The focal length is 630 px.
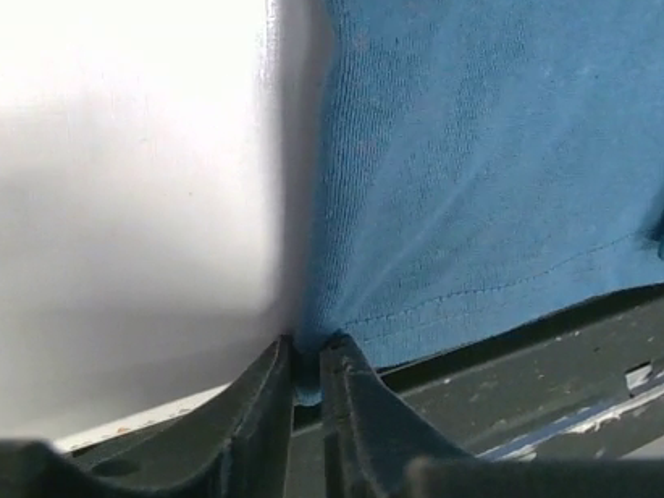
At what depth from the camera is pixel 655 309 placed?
9.14 inches

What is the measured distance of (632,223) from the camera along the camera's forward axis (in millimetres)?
193

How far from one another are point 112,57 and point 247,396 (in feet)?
0.185

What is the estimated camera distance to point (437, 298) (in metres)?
0.167

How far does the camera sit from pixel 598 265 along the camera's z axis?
0.196 meters

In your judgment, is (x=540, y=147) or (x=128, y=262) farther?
(x=540, y=147)

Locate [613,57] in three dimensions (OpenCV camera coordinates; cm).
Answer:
(6.4, -4.4, 14.5)

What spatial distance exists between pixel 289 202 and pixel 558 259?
96mm

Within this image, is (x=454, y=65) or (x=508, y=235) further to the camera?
(x=508, y=235)

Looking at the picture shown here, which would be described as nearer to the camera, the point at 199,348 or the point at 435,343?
the point at 199,348

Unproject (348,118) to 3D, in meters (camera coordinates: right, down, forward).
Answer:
(0.003, -0.024, 0.116)

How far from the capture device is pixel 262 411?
109 mm

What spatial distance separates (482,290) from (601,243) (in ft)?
0.147

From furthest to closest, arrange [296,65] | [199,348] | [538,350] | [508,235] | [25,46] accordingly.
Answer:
[538,350] > [508,235] > [199,348] > [296,65] > [25,46]

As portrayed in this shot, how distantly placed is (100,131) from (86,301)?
0.112 ft

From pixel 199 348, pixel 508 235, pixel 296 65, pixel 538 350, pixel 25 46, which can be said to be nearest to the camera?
pixel 25 46

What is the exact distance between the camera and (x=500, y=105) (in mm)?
135

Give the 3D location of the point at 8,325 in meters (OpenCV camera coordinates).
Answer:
(-0.057, 0.014, 0.111)

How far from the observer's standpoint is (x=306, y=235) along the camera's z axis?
5.20 inches

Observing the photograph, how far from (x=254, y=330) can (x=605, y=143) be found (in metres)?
0.101

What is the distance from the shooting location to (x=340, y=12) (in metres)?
0.103

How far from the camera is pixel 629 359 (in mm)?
251

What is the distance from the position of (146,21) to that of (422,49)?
4.9 centimetres
